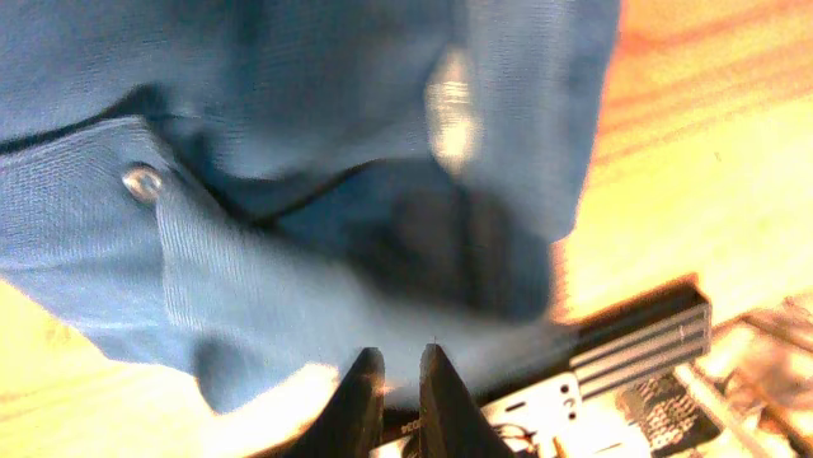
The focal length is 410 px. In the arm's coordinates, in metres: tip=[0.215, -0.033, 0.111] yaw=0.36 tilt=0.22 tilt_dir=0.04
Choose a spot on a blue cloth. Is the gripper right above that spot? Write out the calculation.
Blue cloth: at (292, 152)
Going straight down, the gripper lands at: (351, 180)
Error right in the picture ≈ -0.026 m
Error up in the picture ≈ 0.018 m
Picture right, in the arm's axes = (cos(yaw), sin(yaw)) = (cos(0.36), sin(0.36)) = (0.936, 0.352)
Picture up, in the arm's axes = (-sin(yaw), cos(yaw)) = (-0.352, 0.936)
Move = error right · picture right + error up · picture up = -0.026 · (0.936, 0.352) + 0.018 · (-0.352, 0.936) = (-0.031, 0.008) m
New position = tip + move = (0.215, -0.033) + (-0.031, 0.008) = (0.184, -0.025) m
Distance to move = √((-0.031)² + 0.008²) = 0.032 m
Lined up (within 0.02 m)? 0.032 ≥ 0.02, so no
